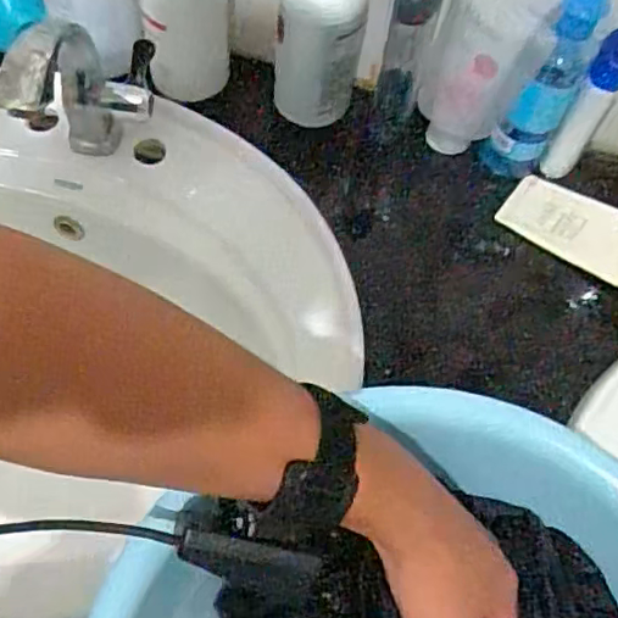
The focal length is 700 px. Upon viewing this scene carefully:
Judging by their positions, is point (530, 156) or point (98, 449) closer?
point (98, 449)

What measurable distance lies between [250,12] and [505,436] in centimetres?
38.4

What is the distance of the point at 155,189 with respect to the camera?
0.59 metres

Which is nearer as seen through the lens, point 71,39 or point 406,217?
point 71,39

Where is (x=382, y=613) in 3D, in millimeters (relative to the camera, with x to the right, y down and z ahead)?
(42, 179, 414)

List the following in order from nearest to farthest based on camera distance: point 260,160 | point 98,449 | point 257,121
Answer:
point 98,449 → point 260,160 → point 257,121

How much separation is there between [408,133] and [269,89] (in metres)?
0.13

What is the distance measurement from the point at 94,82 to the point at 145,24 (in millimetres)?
71

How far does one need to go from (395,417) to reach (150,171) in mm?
320

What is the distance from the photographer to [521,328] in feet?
1.95

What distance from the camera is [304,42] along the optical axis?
0.57 m

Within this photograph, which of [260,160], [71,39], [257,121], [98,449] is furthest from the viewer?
[257,121]

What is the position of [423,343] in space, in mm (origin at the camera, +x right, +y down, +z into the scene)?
(99, 30, 625)

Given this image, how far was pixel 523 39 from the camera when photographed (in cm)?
51.1

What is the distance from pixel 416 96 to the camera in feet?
1.96

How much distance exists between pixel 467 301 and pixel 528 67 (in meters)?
0.19

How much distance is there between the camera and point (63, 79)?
52.7 cm

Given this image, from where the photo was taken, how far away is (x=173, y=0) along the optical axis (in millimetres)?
555

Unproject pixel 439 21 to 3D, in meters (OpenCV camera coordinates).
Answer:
(0.099, -0.221, 0.557)

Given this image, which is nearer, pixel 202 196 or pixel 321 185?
pixel 202 196

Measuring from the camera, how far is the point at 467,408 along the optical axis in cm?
39.3

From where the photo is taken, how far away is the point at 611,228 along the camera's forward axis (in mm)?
586

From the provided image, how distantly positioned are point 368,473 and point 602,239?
1.176 ft
